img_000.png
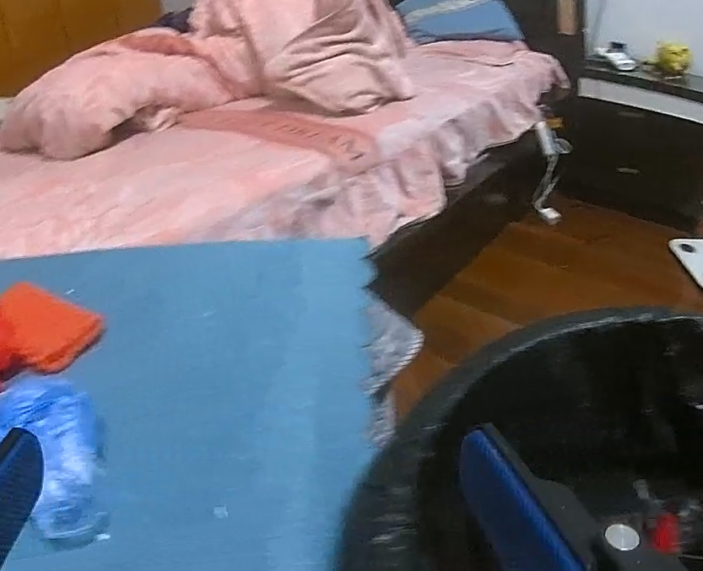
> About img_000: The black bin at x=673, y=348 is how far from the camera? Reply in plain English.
Maybe 30.9 cm.
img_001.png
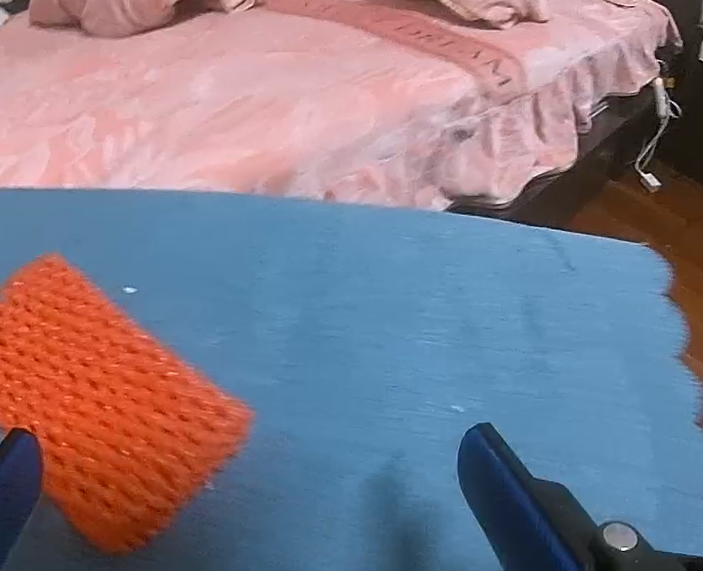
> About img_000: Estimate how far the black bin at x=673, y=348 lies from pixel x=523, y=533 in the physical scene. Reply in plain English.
Roughly 29.9 cm.
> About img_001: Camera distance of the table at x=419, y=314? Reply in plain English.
It's 21.0 cm away.
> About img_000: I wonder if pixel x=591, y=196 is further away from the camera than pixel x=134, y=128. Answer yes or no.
yes
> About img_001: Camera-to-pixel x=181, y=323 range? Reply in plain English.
The depth is 20.0 cm.
